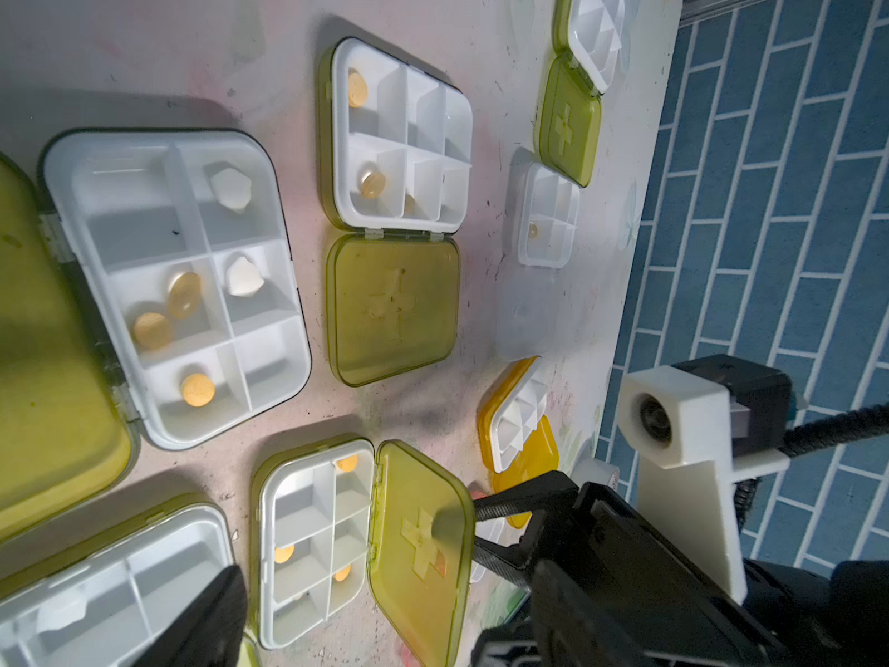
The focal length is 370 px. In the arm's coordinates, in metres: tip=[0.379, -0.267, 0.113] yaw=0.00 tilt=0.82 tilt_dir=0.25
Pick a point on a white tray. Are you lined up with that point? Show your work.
White tray: pixel (146, 222)
Spot straight below the gripper: (227, 437)
Error right in the image ≈ -0.020 m
Error up in the image ≈ 0.080 m
Image right, in the arm's axes = (cos(yaw), sin(yaw)) = (cos(0.00), sin(0.00)) = (1.000, 0.000)
Image up, in the arm's axes = (-sin(yaw), cos(yaw)) = (0.000, 1.000)
Move = error right · image right + error up · image up = -0.020 · (1.000, 0.000) + 0.080 · (0.000, 1.000) = (-0.020, 0.080) m
Target = tip + move = (0.379, -0.267) + (-0.020, 0.080) = (0.359, -0.187) m
Distance to move = √((-0.020)² + 0.080²) = 0.082 m
Lined up (within 0.02 m)? 0.082 ≥ 0.02, so no
